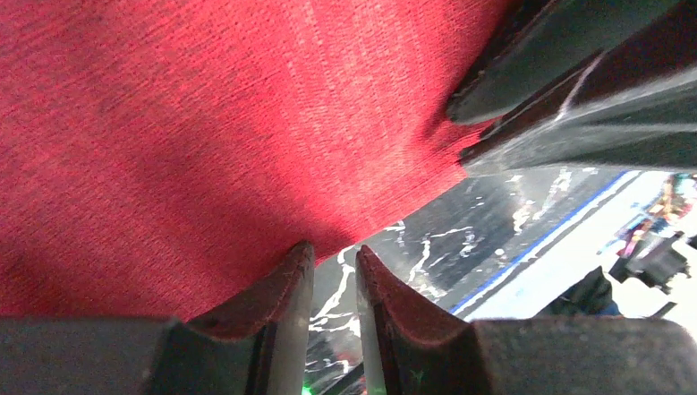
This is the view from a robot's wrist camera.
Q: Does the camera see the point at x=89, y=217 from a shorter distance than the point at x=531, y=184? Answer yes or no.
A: yes
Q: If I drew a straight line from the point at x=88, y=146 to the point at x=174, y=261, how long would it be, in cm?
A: 4.4 centimeters
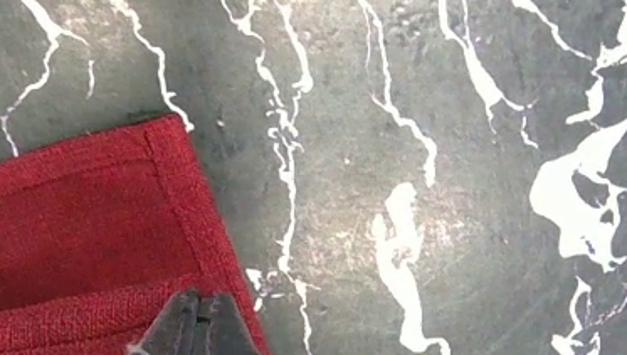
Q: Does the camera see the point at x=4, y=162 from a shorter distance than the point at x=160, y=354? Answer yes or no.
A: no
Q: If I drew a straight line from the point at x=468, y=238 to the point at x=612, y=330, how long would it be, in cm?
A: 5.7 centimeters
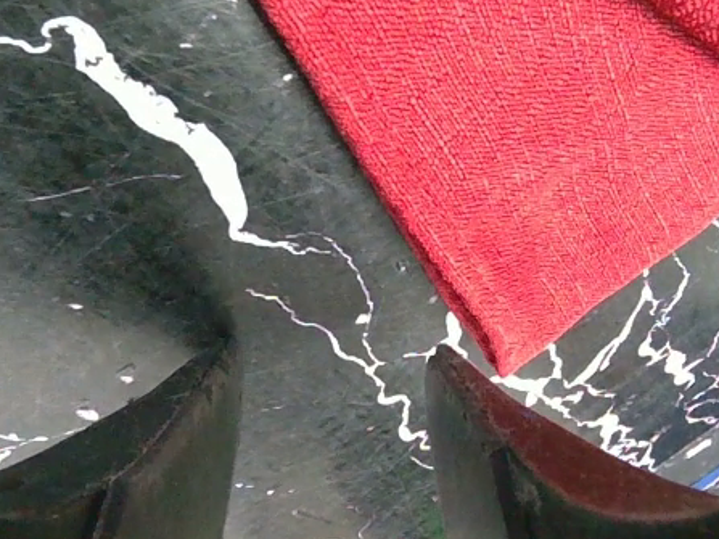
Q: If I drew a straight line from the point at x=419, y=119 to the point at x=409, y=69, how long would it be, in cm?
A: 0.9 centimeters
